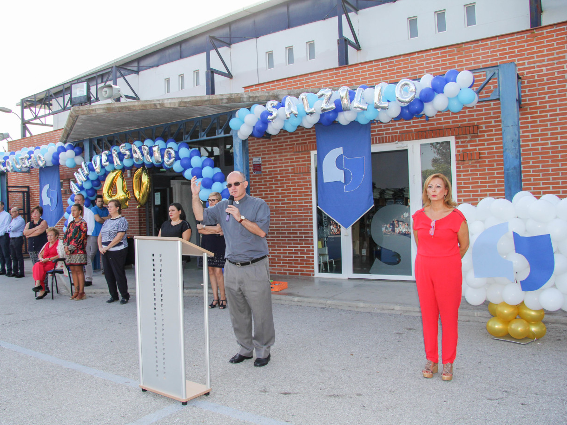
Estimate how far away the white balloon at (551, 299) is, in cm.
445.3
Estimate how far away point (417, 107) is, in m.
6.180
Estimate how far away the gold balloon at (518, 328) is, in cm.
462.1
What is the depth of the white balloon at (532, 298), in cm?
456.6
